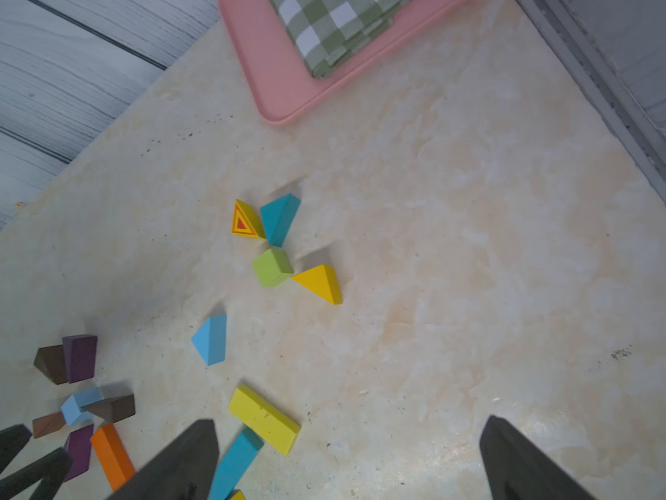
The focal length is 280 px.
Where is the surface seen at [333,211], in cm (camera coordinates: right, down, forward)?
(0.1, -4.0, 32.6)

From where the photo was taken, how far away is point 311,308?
1.061ft

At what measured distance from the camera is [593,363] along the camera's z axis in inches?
8.81

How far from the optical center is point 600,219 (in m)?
0.235

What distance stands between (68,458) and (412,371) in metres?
0.280

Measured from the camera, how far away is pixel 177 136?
424 millimetres

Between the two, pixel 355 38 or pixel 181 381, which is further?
pixel 181 381

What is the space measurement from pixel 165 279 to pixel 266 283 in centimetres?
18.4

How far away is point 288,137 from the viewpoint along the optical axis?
1.172ft

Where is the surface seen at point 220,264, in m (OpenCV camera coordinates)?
(-0.145, 0.020, 0.375)

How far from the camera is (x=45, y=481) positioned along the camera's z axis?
0.641 ft

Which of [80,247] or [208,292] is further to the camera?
[80,247]

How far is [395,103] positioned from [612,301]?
0.272 metres

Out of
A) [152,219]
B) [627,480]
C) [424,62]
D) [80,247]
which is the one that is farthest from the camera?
[80,247]

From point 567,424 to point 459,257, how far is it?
0.164 meters

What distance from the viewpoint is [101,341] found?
17.30 inches

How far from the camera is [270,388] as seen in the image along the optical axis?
33.2cm

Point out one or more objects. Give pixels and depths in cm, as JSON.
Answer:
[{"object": "purple wedge", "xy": [80, 357], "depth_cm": 41.4}, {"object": "orange bar", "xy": [110, 455], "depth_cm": 38.1}, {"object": "light-blue cube", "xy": [78, 407], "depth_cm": 39.8}, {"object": "brown wedge", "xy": [110, 408], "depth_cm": 37.6}]
